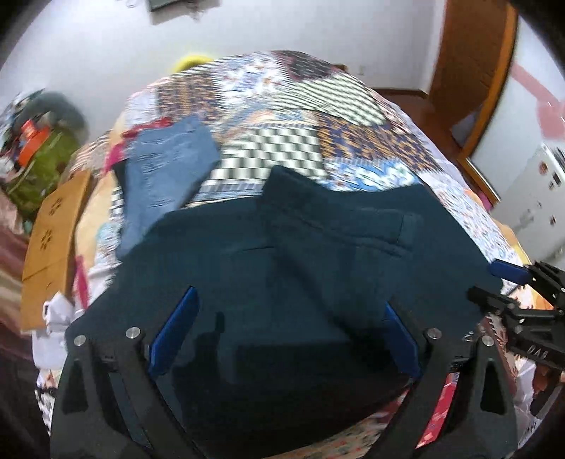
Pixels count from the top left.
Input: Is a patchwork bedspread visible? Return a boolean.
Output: true
